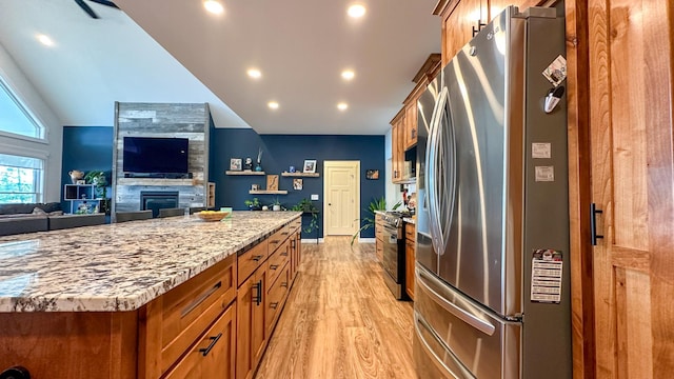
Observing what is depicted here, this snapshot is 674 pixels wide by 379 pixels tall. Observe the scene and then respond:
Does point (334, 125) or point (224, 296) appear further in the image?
point (334, 125)

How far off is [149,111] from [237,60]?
15.8 feet

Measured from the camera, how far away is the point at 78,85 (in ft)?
20.4

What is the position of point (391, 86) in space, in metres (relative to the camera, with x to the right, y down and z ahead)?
(0.74, -1.39, 3.85)

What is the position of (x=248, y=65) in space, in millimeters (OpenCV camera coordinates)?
(-1019, -1417, 3250)

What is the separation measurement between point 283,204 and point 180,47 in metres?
4.49

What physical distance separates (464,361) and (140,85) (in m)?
7.53

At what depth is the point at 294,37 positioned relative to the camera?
105 inches

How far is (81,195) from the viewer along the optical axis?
670 cm

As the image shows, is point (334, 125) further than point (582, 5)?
Yes

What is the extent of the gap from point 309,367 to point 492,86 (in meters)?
1.87

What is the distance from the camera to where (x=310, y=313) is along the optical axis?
105 inches

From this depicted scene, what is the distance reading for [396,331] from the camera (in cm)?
231

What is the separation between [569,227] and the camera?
95cm

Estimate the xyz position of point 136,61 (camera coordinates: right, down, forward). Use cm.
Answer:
(-400, -255, 566)

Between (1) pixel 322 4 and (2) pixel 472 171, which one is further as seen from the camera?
(1) pixel 322 4

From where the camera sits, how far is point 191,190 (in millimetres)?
6508

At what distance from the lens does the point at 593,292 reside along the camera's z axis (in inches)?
34.6

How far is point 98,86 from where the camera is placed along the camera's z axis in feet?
20.4

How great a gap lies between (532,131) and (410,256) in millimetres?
2079

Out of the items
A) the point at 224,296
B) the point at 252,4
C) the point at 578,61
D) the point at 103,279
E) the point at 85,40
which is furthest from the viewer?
the point at 85,40

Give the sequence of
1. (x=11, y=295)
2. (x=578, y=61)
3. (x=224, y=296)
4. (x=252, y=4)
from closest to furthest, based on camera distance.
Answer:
(x=11, y=295)
(x=578, y=61)
(x=224, y=296)
(x=252, y=4)

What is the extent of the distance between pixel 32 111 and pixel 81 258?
8117 millimetres
